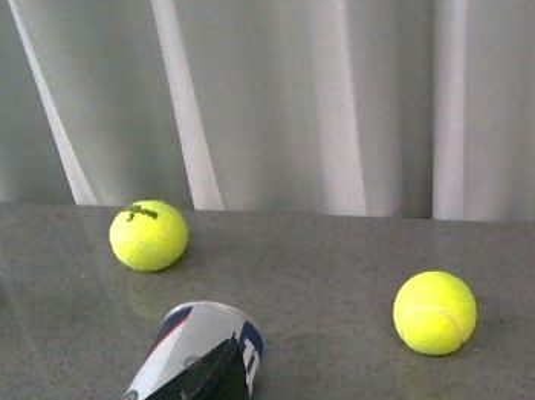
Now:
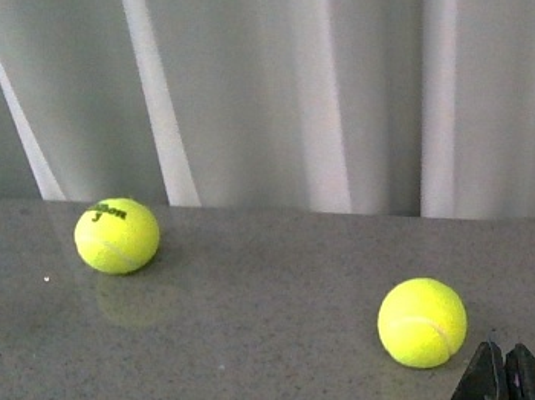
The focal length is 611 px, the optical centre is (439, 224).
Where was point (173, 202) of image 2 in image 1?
[198, 206]
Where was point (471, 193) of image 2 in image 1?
[480, 196]
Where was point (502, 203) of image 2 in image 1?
[510, 206]
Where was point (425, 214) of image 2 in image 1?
[437, 216]
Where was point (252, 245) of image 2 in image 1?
[274, 244]
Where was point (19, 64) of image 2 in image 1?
[58, 76]
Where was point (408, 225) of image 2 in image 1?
[421, 226]
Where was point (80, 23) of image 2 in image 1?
[114, 38]
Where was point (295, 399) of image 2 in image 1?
[317, 383]
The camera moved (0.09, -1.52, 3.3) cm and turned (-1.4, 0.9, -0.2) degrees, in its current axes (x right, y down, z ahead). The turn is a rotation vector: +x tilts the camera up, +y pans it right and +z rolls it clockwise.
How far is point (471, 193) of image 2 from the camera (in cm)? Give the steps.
Match in image 1: (480, 196)
Lens distortion: small
Without the rotation = (480, 196) rotated by (1.4, -0.9, 0.2) degrees = (471, 181)
Shift in y = 181 - 193 = -12 px
Pixels from centre = 181 - 224 = -43 px
Depth = (focal length * move down - pixels from centre * move ahead) / shift = (611 * (-1.52) - (-43) * 3.3) / (-12) = (-928.72 - (-141.9)) / (-12) = -786.82 / (-12) = 65.6 cm
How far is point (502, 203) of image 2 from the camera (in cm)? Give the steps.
Match in image 1: (510, 206)
Lens distortion: small
Without the rotation = (510, 206) rotated by (1.4, -0.9, 0.2) degrees = (500, 191)
Shift in y = 191 - 203 = -12 px
Pixels from centre = 191 - 224 = -33 px
Depth = (focal length * move down - pixels from centre * move ahead) / shift = (611 * (-1.52) - (-33) * 3.3) / (-12) = (-928.72 - (-108.9)) / (-12) = -819.82 / (-12) = 68.3 cm
